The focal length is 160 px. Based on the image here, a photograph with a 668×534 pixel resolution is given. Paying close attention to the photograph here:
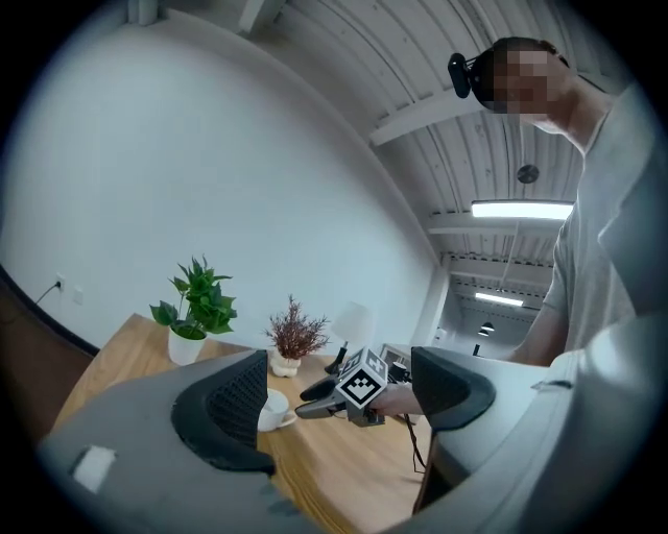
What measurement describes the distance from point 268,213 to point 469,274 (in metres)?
3.746

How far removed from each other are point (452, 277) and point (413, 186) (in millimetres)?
3129

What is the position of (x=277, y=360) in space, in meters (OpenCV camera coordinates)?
(-0.207, 0.324, 0.491)

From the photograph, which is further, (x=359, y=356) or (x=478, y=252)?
(x=478, y=252)

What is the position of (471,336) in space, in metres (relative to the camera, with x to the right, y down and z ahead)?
(3.614, 1.824, 3.268)

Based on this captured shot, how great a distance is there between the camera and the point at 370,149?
136.1 centimetres

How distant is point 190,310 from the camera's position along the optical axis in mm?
302

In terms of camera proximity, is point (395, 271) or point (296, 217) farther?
point (395, 271)

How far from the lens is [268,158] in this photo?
3.389 feet

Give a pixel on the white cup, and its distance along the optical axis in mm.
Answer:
[272,409], 319 mm

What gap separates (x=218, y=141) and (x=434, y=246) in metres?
3.300

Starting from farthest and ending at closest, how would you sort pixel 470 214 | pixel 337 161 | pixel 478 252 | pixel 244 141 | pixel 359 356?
pixel 478 252
pixel 470 214
pixel 337 161
pixel 244 141
pixel 359 356

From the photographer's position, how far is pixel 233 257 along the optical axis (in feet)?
3.186

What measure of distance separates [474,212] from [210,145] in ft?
7.638

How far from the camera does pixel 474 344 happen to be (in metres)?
3.114

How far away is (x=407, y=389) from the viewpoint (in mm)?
246

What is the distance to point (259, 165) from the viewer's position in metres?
1.007

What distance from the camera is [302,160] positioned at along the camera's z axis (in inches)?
46.51
